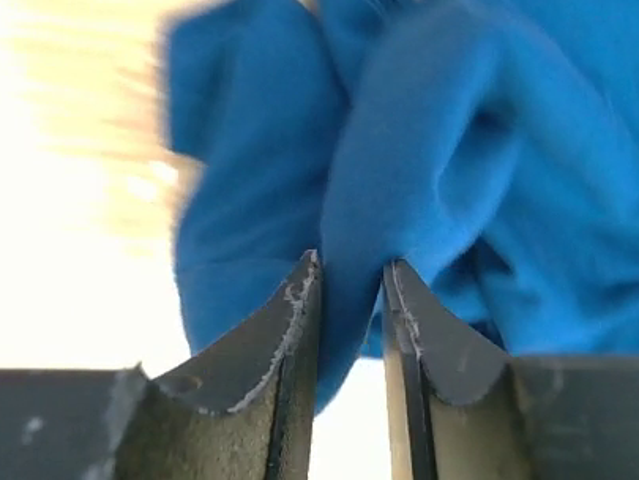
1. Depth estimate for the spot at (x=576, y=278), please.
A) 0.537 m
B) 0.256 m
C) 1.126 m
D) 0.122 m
B)
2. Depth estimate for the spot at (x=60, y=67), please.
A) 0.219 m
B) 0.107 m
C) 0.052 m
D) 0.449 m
A)
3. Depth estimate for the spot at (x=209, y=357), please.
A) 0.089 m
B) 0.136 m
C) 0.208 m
A)
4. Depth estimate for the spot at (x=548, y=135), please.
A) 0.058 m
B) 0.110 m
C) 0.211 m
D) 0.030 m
C)
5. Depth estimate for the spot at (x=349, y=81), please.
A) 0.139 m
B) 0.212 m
B)
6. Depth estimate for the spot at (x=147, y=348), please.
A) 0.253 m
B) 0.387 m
A)
